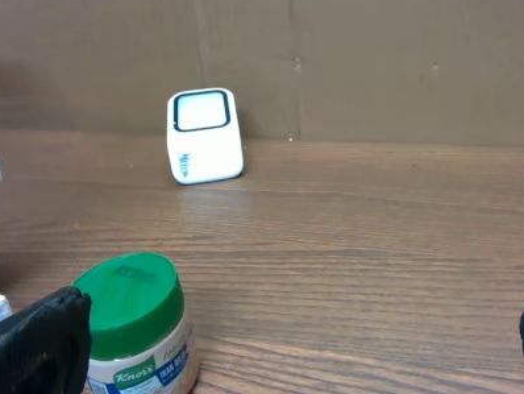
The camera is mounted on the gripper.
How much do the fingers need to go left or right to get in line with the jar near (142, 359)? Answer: 0.101 m to the left or so.
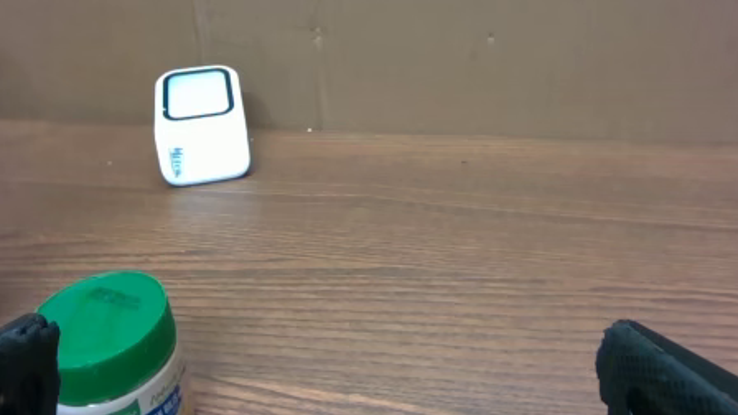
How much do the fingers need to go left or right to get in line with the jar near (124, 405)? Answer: 0.101 m to the left or so.
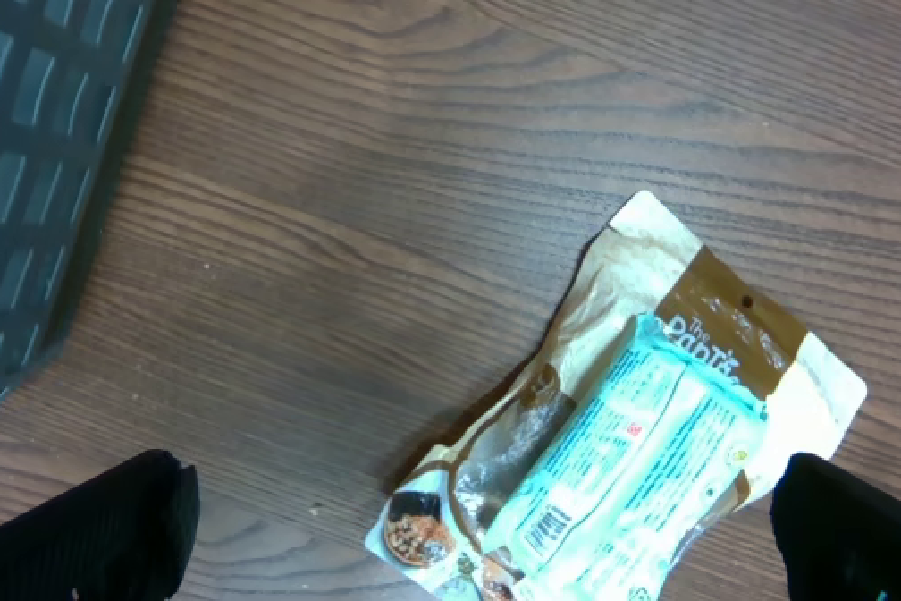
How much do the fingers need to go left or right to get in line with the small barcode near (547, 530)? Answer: 0.037 m to the right or so.
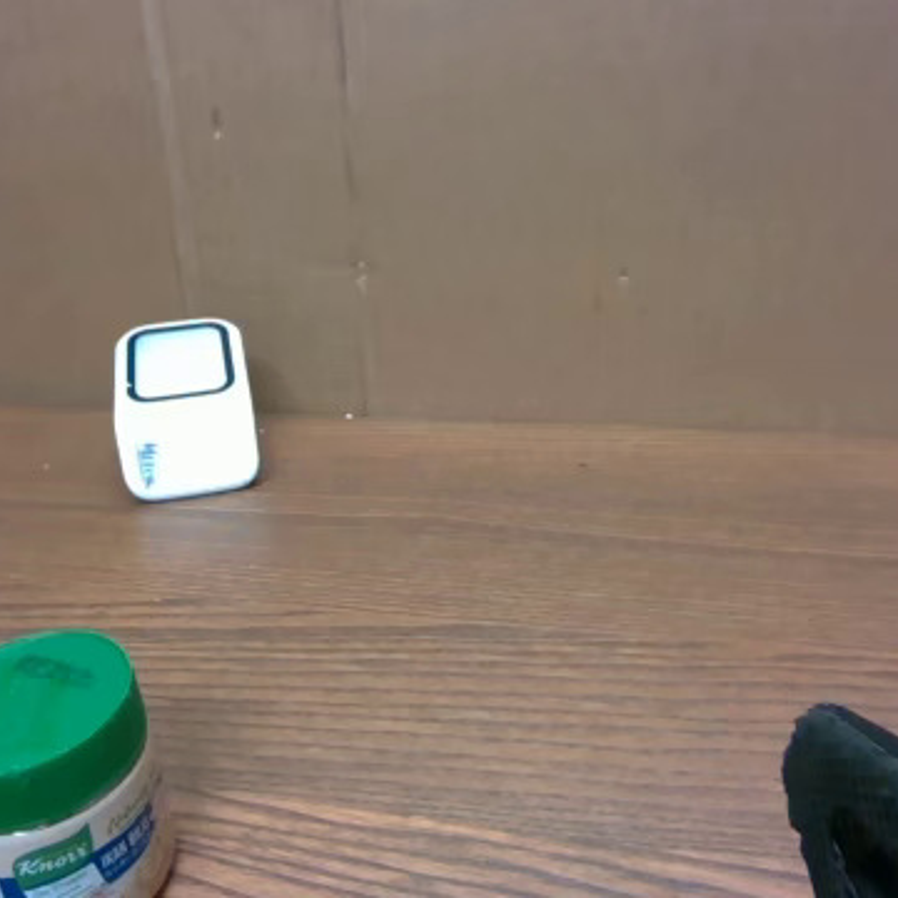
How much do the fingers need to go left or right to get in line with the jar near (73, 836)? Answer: 0.100 m to the left or so.
